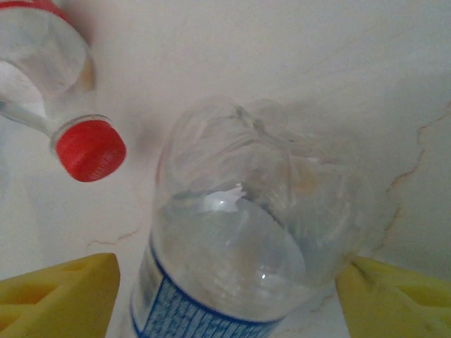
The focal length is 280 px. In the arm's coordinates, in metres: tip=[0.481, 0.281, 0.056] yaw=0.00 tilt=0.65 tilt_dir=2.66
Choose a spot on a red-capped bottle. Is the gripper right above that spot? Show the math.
Red-capped bottle: pixel (88, 148)
Spot straight below the gripper: (228, 267)
Error right in the image ≈ -0.074 m
Error up in the image ≈ 0.037 m
Image right, in the arm's axes = (cos(yaw), sin(yaw)) = (cos(0.00), sin(0.00)) = (1.000, 0.000)
Image up, in the arm's axes = (-sin(yaw), cos(yaw)) = (0.000, 1.000)
Move = error right * image right + error up * image up = -0.074 * (1.000, 0.000) + 0.037 * (0.000, 1.000) = (-0.074, 0.037) m
Target = tip + move = (0.481, 0.281) + (-0.074, 0.037) = (0.407, 0.318) m
Length of the move = sqrt((-0.074)^2 + 0.037^2) = 0.083 m
Lined up (within 0.02 m)? 0.083 >= 0.02, so no
